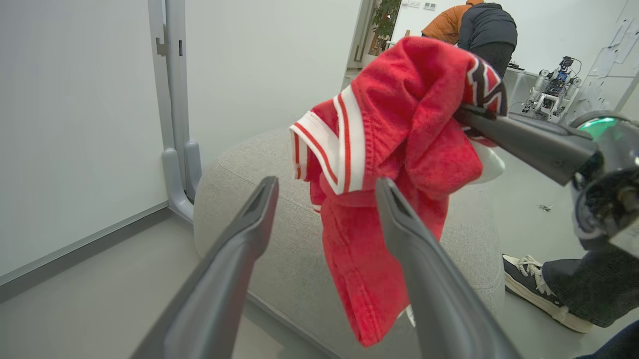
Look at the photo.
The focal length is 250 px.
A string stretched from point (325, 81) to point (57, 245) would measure 1133 millimeters.
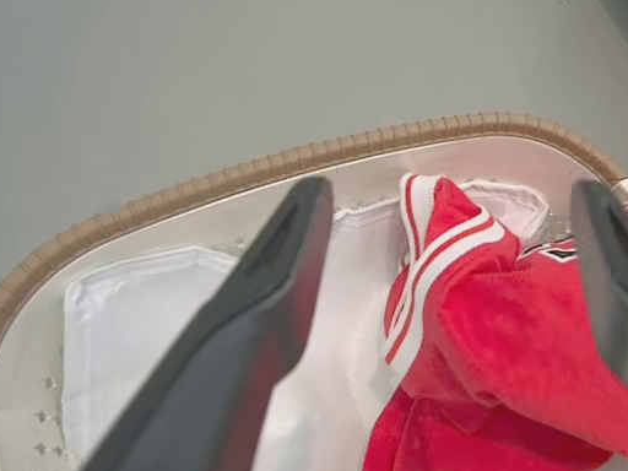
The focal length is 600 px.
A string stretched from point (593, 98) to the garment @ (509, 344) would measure 345 millimeters.
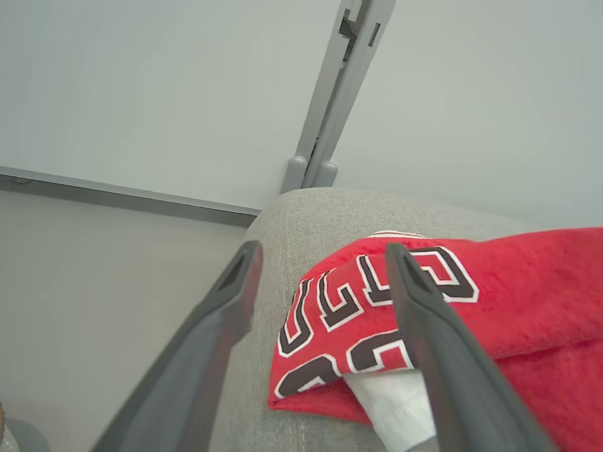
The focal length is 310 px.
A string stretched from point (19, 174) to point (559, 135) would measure 1130 millimeters.
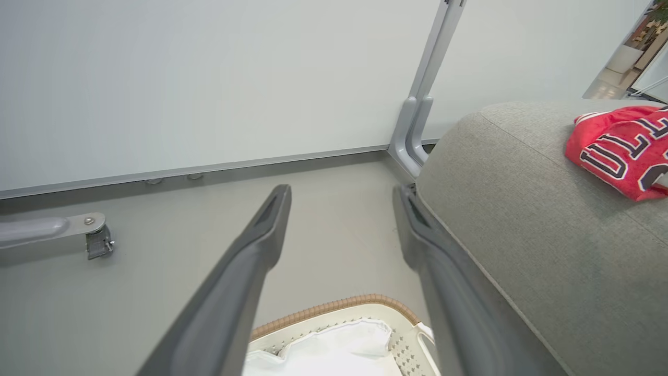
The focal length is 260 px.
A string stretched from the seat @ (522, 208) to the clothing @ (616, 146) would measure 134 millimeters.
